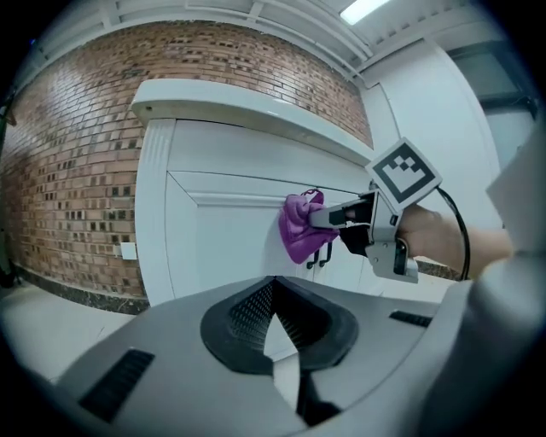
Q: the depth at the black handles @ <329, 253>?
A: ~10.6 in
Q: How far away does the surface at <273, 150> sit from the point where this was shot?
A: ~8.9 in
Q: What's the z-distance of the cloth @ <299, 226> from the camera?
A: ~8.6 in
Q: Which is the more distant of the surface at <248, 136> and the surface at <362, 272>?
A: the surface at <362, 272>
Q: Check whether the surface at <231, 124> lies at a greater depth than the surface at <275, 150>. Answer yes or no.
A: no
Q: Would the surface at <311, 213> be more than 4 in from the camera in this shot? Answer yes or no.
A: yes
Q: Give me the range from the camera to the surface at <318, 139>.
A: ~9.3 in
